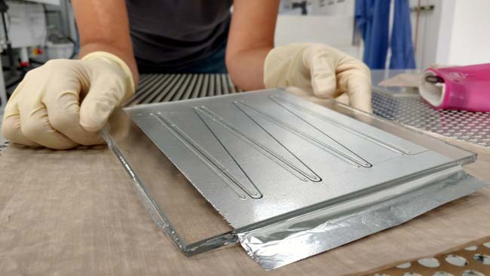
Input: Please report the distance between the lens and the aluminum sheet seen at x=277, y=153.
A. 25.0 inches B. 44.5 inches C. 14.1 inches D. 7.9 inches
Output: C. 14.1 inches
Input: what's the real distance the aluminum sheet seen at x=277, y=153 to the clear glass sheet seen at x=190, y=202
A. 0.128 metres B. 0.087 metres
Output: B. 0.087 metres
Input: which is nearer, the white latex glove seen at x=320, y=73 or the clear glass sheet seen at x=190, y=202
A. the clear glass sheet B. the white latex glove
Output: A. the clear glass sheet
